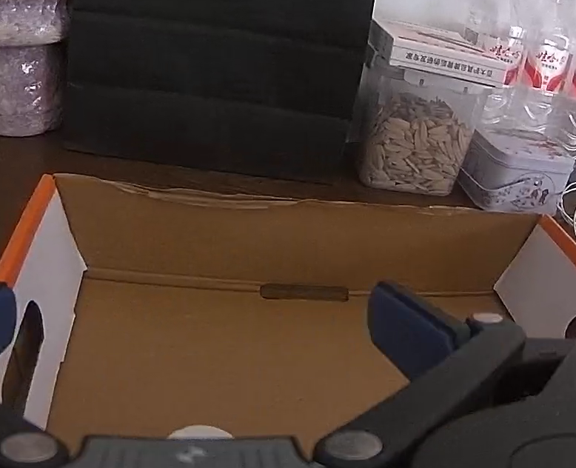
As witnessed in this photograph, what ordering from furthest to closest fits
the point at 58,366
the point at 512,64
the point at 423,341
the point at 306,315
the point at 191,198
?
1. the point at 512,64
2. the point at 306,315
3. the point at 191,198
4. the point at 58,366
5. the point at 423,341

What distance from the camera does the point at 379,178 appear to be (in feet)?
1.673

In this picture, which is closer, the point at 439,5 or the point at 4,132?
the point at 4,132

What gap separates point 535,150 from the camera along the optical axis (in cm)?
51.0

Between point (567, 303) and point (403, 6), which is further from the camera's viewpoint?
point (403, 6)

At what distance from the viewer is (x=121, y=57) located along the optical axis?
438 millimetres

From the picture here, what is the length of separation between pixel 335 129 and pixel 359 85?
0.055m

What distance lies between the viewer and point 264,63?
44.9cm

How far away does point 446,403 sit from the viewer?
0.244 feet

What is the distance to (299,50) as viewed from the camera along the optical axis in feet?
1.457

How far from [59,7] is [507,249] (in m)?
0.413

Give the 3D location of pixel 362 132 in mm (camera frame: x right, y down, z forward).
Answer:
(71, -94, 514)

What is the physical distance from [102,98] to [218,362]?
0.276 metres

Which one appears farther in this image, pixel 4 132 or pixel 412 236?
pixel 4 132

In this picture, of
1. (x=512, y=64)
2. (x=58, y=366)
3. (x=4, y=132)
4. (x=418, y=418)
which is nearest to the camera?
(x=418, y=418)

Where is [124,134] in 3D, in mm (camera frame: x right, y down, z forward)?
(-145, -88, 472)

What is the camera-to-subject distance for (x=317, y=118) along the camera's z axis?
1.561ft

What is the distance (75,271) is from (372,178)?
0.972ft

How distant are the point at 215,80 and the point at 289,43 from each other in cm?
7.0

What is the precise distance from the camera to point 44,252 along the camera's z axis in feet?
0.854

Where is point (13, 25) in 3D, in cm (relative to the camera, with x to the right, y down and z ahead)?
(-22.9, -17.3, 40.0)

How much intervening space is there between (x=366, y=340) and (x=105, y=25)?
0.325 metres

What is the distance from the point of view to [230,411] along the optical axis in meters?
0.270
